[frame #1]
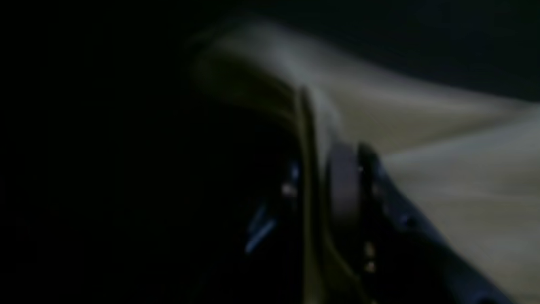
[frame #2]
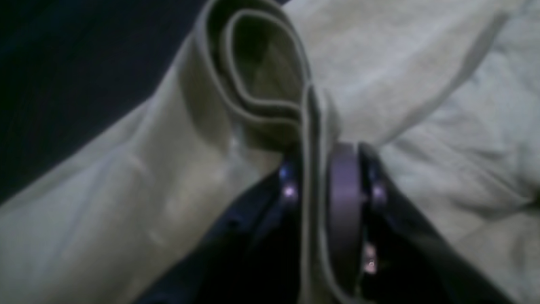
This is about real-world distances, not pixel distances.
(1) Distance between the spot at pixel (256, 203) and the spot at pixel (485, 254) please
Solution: It's about 0.082 meters.
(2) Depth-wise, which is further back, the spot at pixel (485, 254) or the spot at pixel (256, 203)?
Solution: That's the spot at pixel (485, 254).
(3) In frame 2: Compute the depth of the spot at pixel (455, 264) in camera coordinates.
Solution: About 0.065 meters.
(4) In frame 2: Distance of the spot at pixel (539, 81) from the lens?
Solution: Roughly 0.117 meters from the viewpoint.
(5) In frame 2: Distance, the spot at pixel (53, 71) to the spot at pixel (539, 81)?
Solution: Roughly 0.187 meters in a straight line.
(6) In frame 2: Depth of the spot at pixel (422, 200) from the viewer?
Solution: 0.112 meters or so.
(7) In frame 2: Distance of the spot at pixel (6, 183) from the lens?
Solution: Roughly 0.160 meters from the viewpoint.
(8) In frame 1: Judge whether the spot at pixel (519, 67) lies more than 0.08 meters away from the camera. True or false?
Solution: True.
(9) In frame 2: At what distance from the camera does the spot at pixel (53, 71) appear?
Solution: Roughly 0.169 meters from the viewpoint.
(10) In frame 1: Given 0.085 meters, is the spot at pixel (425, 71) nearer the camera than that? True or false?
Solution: False.
